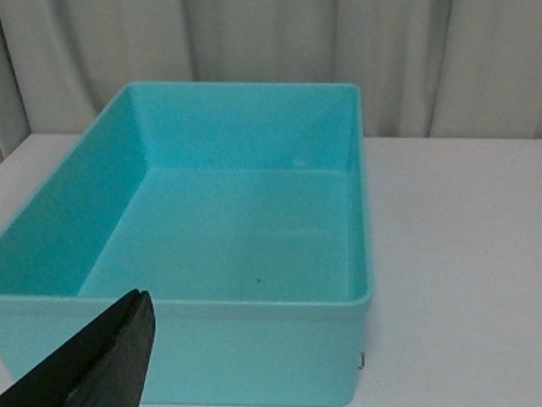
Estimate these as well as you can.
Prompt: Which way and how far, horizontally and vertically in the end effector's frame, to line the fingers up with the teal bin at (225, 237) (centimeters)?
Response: Shift 9.7 cm to the left and 24.1 cm down.

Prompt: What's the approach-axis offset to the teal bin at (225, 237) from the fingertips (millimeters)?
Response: About 344 mm.

